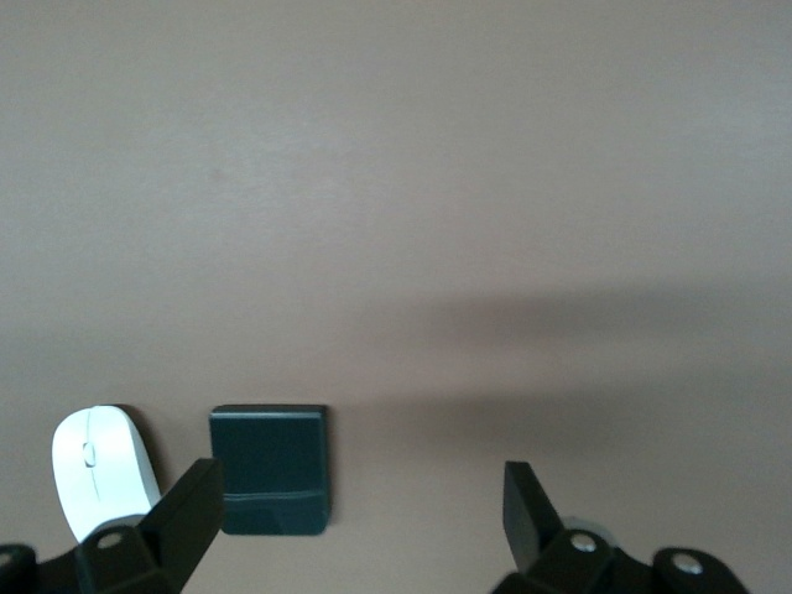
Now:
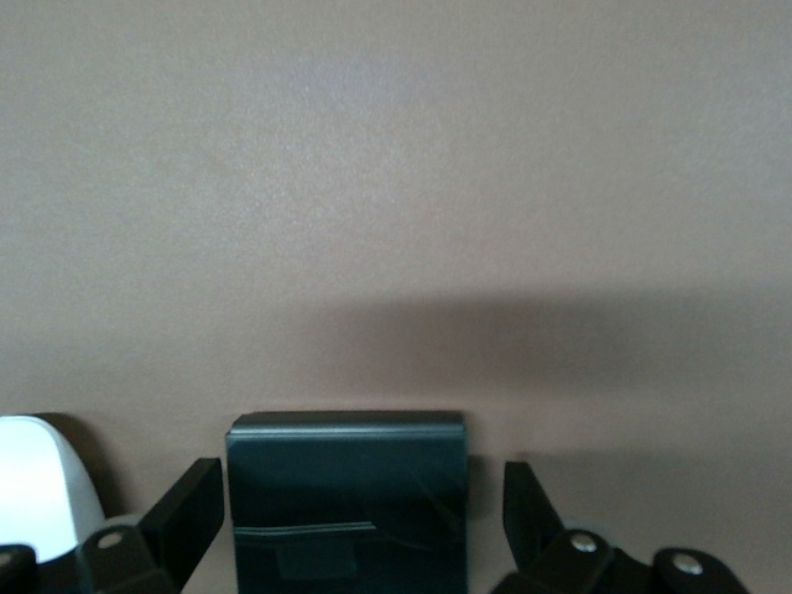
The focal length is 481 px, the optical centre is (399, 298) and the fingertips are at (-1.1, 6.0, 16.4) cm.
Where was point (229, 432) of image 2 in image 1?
[211, 416]
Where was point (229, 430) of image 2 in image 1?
[211, 414]
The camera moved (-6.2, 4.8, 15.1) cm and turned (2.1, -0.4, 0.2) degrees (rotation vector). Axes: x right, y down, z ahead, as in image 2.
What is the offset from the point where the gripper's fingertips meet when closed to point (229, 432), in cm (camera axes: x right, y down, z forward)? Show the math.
In image 1: (211, 416)
Lens distortion: small, but the parallax is too slight for a reliable depth
Estimated depth ~ 14.4 cm
Right of the camera = (x - centre x) * depth / focal length = (229 - 399) * 14.4 / 481 = -5.1 cm
Down from the camera = (y - centre y) * depth / focal length = (432 - 298) * 14.4 / 481 = 4.0 cm
Offset = (right, down, depth) - fingertips = (-5.1, 4.0, 14.4) - (-1.1, 6.0, 16.4) = (-4.0, -2.0, -2.0) cm
Between the fingers? no
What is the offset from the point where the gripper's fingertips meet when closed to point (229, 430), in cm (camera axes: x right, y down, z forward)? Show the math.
In image 1: (211, 414)
Lens distortion: small, but the parallax is too slight for a reliable depth
Estimated depth ~ 14.5 cm
Right of the camera = (x - centre x) * depth / focal length = (229 - 399) * 14.5 / 481 = -5.1 cm
Down from the camera = (y - centre y) * depth / focal length = (430 - 298) * 14.5 / 481 = 4.0 cm
Offset = (right, down, depth) - fingertips = (-5.1, 4.0, 14.5) - (-1.1, 6.0, 16.4) = (-4.0, -2.0, -1.9) cm
Between the fingers? no
